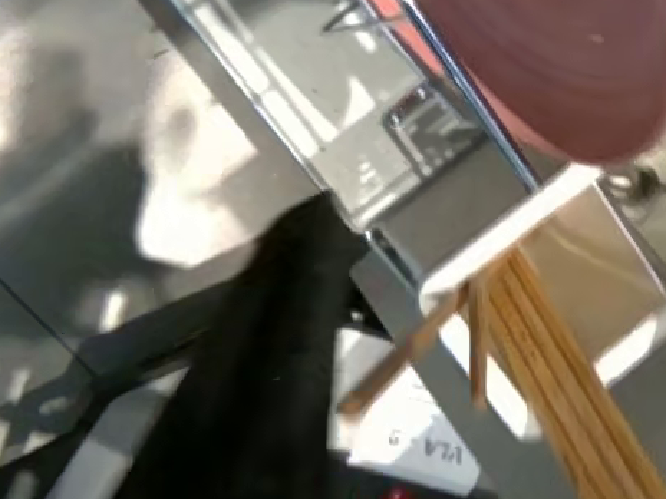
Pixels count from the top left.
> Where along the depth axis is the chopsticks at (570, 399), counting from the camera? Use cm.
32.7
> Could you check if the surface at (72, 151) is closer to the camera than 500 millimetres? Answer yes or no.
No
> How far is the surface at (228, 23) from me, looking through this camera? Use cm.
69.8
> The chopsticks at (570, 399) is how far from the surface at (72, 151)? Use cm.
64.3
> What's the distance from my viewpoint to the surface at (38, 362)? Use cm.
91.7
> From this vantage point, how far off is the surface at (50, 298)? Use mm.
904
